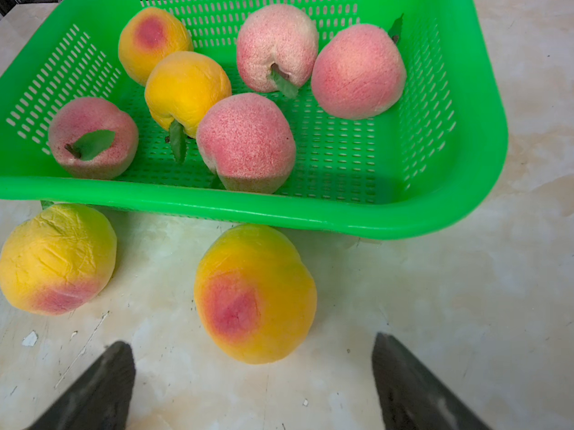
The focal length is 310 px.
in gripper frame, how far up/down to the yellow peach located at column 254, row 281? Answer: 3.4cm down
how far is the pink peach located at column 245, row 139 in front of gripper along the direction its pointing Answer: 14.6cm
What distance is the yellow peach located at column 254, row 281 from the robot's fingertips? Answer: 7.6cm
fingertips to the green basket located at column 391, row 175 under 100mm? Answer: No
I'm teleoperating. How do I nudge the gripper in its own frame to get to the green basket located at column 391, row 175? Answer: 11.4cm to the right; 2.0cm down; 16.9cm forward
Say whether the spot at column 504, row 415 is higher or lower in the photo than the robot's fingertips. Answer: Lower
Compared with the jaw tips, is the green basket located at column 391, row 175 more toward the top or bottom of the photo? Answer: Top
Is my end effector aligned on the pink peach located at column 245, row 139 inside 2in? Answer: Yes
